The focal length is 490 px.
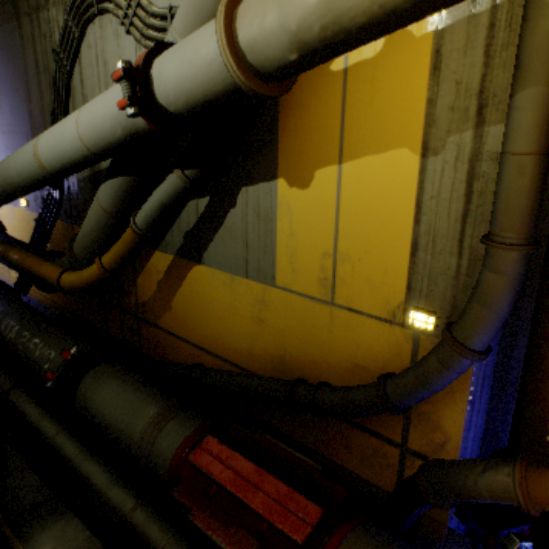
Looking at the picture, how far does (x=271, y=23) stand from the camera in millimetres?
2589

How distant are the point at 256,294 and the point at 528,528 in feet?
9.31

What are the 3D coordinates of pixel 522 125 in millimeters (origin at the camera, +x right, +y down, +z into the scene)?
(1338, -810, 2811)

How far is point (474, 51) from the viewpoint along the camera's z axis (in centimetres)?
313

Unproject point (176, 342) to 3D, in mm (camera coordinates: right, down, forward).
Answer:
(-1252, 858, 6097)

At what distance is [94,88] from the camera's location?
19.9ft

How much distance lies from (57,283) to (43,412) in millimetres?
1485

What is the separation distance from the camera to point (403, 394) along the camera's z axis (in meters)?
3.67

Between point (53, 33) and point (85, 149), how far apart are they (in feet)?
10.9

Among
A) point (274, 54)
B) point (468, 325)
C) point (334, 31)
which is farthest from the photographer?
point (468, 325)

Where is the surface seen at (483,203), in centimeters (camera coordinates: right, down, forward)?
(134, -45, 330)

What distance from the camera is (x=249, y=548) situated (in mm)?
3583

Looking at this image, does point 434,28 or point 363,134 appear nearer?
point 434,28

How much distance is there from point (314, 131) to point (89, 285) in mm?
2959

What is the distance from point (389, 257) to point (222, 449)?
210 cm

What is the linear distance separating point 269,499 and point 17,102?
7.29 m

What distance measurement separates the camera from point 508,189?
293 centimetres

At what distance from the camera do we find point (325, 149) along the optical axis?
4006 mm

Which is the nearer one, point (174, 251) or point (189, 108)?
point (189, 108)

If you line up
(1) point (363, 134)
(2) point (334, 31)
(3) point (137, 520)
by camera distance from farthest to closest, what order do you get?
(3) point (137, 520)
(1) point (363, 134)
(2) point (334, 31)

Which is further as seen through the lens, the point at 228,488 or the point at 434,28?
the point at 228,488

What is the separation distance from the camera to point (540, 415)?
10.2ft

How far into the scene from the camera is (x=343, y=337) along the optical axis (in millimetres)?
4300
